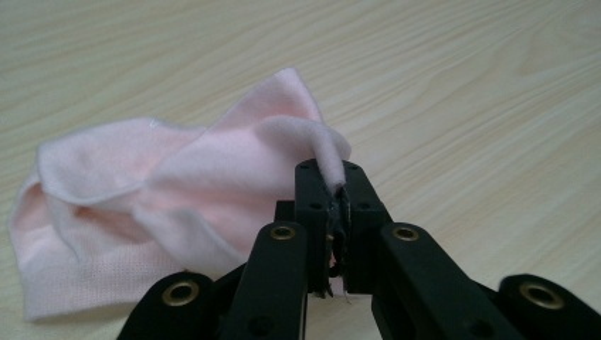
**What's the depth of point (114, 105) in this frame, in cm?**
around 18.3 centimetres

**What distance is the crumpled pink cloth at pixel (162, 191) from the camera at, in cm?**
around 13.0 centimetres

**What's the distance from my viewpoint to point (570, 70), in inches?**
around 8.6 inches

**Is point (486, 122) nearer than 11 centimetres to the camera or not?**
no

